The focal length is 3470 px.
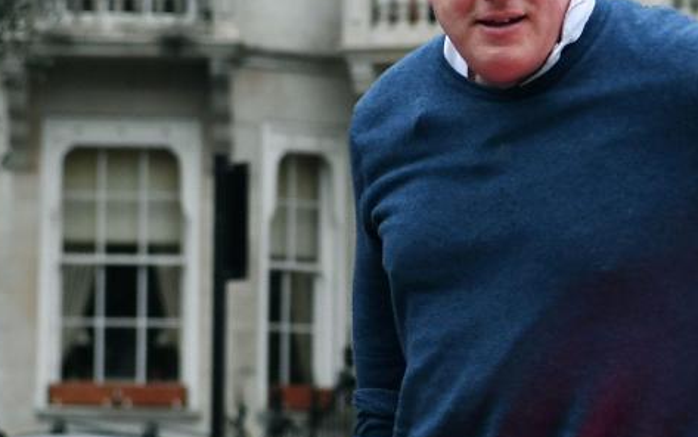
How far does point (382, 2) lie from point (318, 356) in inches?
139

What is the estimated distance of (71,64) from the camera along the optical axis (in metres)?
33.9

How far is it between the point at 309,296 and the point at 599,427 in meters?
29.1

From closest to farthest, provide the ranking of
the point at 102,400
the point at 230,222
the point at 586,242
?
the point at 586,242 < the point at 230,222 < the point at 102,400

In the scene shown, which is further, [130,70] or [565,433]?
[130,70]

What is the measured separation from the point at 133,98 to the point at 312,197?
2049 mm

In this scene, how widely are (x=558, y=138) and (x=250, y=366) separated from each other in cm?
2843

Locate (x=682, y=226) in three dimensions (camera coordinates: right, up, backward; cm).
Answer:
(50, -1, -522)

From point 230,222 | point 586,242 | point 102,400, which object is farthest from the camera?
point 102,400

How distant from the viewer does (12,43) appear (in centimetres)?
2533

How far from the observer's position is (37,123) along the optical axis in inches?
1337

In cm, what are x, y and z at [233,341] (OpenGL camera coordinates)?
(-111, -119, -3363)

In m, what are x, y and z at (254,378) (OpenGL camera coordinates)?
(-0.91, -1.55, -33.59)

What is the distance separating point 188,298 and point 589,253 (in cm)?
2825

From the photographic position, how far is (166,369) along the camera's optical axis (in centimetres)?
3351

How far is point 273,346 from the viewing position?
34089 mm

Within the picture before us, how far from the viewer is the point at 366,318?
5.80 meters

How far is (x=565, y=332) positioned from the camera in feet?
17.1

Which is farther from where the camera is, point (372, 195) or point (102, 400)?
point (102, 400)

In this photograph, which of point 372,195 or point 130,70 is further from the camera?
point 130,70

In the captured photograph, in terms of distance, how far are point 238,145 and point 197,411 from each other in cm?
265

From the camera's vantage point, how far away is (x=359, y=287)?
5.81 meters

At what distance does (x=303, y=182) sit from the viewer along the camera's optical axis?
1359 inches
